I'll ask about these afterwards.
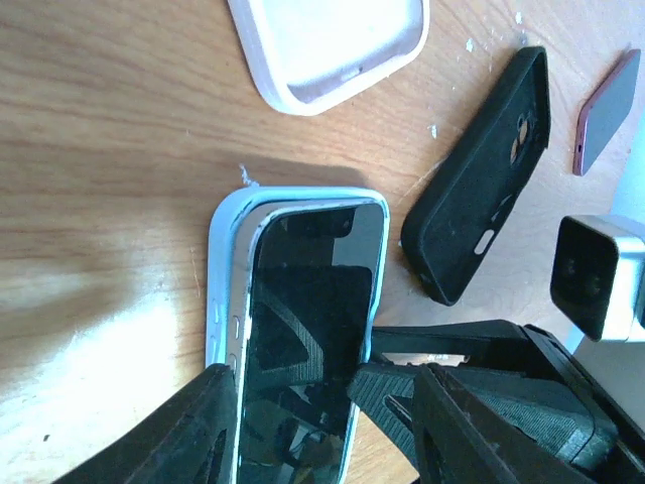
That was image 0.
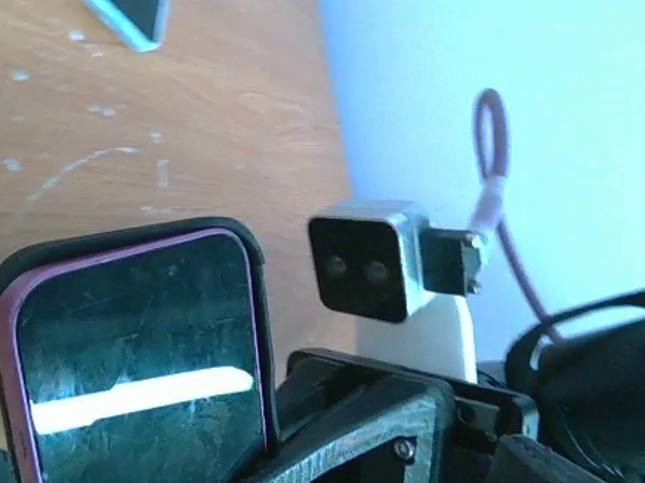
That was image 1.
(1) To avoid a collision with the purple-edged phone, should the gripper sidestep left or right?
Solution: right
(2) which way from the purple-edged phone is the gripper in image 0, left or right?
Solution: left
